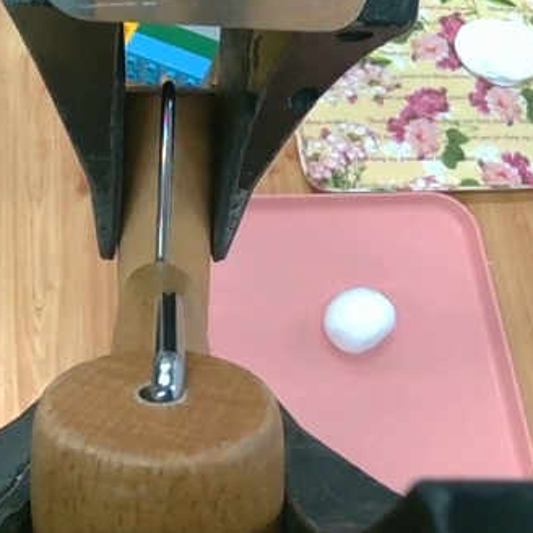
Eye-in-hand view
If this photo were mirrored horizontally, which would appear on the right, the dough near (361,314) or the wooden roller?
The wooden roller.
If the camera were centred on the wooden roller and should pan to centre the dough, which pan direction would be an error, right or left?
Left.
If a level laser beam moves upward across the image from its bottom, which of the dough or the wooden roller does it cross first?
The wooden roller.
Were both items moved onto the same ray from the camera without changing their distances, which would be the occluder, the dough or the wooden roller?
The wooden roller.
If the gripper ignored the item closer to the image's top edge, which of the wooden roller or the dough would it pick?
The wooden roller.
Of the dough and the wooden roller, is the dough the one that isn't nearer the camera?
Yes.
